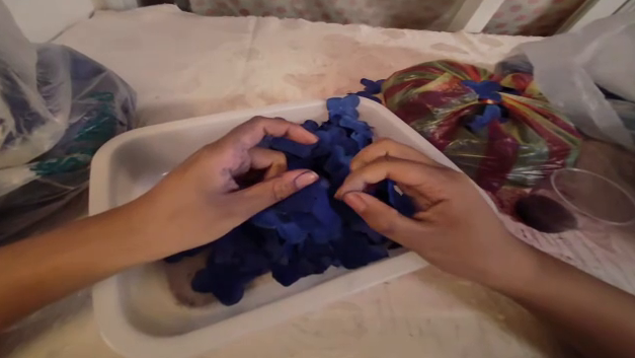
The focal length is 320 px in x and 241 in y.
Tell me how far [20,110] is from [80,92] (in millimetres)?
82

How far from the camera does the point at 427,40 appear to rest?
0.62 metres

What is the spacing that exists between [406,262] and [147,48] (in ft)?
1.72

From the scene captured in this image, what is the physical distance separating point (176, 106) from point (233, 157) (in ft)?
0.89

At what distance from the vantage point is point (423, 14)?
2.488 feet

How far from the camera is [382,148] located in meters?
0.21

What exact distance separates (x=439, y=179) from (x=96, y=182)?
0.23 m

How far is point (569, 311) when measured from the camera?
224 mm

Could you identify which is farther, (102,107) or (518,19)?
(518,19)

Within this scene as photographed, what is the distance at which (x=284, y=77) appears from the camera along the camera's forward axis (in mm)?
459

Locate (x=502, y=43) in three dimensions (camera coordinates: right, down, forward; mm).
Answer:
(394, -377, 652)

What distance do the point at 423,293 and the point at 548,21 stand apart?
3.295 ft

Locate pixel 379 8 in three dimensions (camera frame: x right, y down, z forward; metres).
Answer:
(0.171, -0.586, 0.740)

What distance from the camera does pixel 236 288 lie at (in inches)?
10.37

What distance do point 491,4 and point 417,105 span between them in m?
0.53

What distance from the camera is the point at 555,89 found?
1.229 ft

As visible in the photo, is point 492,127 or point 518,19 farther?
point 518,19

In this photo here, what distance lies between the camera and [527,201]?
36.0 centimetres

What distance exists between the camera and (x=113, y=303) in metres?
0.20

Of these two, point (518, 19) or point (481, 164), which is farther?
point (518, 19)

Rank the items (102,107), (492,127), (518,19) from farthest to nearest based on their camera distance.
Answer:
(518,19) > (492,127) > (102,107)

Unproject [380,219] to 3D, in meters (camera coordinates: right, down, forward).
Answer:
(0.032, 0.026, 0.191)

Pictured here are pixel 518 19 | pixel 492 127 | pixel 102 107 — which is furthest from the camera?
pixel 518 19
